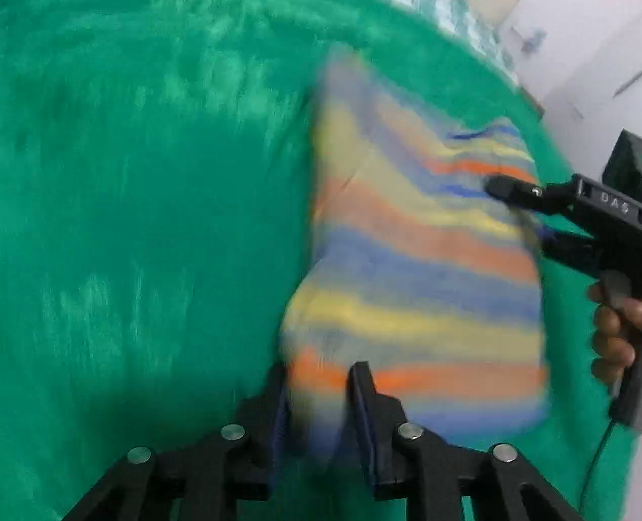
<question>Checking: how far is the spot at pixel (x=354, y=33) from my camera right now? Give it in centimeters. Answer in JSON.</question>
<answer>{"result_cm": 28.9}</answer>
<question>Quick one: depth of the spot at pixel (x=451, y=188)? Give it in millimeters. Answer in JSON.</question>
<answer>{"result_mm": 188}</answer>
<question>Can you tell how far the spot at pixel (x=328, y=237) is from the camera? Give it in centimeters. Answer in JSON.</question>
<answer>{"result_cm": 13.5}</answer>
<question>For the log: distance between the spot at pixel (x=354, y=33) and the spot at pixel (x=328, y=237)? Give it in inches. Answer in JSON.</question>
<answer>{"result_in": 11.7}</answer>
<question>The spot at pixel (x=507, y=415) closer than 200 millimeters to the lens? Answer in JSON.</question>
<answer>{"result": true}</answer>
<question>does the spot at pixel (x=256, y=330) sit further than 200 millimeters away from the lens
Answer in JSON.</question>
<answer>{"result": false}</answer>
